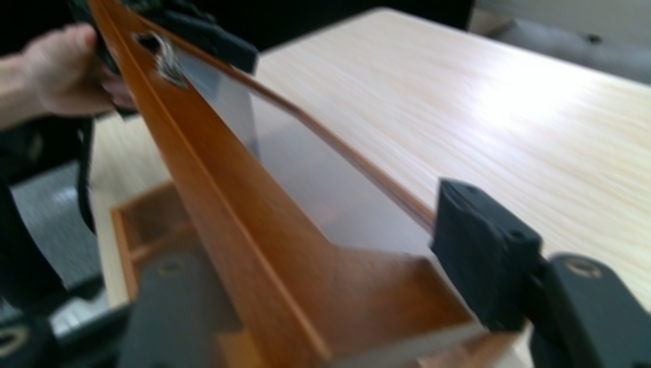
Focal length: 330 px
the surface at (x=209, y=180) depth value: 7.3cm
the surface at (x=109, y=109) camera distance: 34.7cm
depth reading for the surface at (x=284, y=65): 56.3cm
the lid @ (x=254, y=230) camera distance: 6.4cm
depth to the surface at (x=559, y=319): 6.2cm
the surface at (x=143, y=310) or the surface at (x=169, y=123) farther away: the surface at (x=169, y=123)
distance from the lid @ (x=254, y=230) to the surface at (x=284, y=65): 54.5cm
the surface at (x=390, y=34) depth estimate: 59.2cm
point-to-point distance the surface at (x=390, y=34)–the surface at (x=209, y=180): 60.2cm
